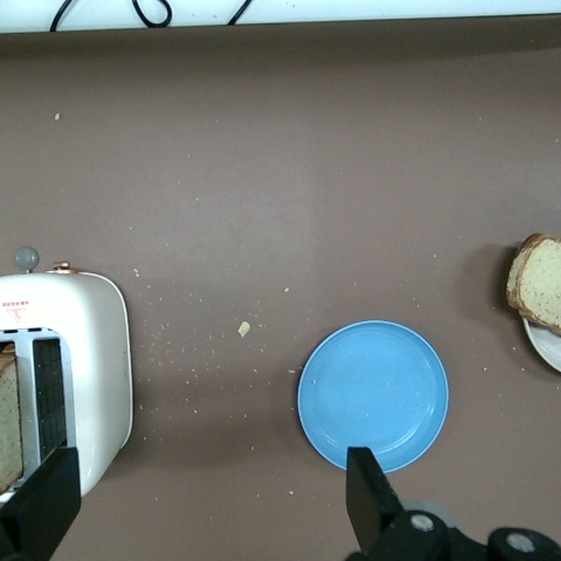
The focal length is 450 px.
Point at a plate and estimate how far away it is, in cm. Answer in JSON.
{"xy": [373, 382], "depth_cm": 59.4}
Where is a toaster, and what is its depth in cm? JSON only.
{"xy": [64, 316], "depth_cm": 41.8}
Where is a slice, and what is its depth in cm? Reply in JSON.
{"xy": [555, 279], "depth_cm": 56.7}
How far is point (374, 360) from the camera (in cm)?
59.4
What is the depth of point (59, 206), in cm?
57.5
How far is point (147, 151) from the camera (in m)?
0.582
